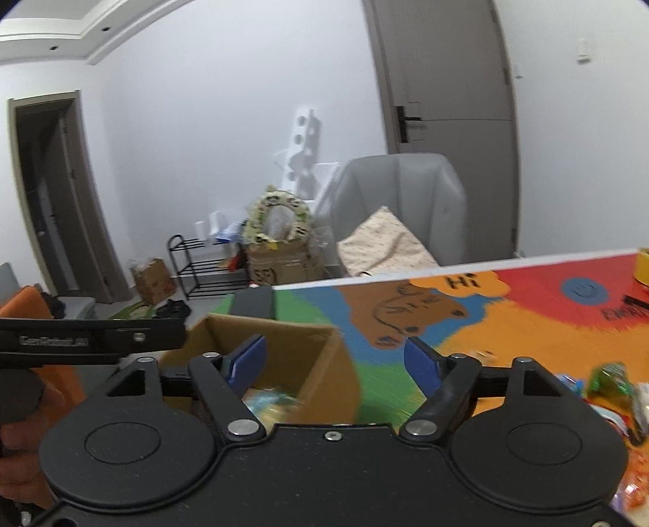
Operator: How far away does the spot at (x=344, y=215) sit from the point where this was shot? A rough figure will do. Tell me briefly.
Robot: Depth: 1.0 m.
Operator: How far away does the spot at (x=439, y=128) sit from the point where this was shot? A rough figure will do. Tell me briefly.
Robot: Depth: 1.7 m.
Operator: How far away does the spot at (x=238, y=91) sit from the point where this was shot? A rough figure will do. Tell me briefly.
Robot: Depth: 1.7 m.
Operator: How far away does the spot at (x=177, y=123) sit from the point where this was shot? A rough figure will do. Tell me briefly.
Robot: Depth: 1.8 m.
Operator: How far away does the spot at (x=173, y=76) sit from the point where this was shot? A rough figure will do. Tell me briefly.
Robot: Depth: 1.7 m.
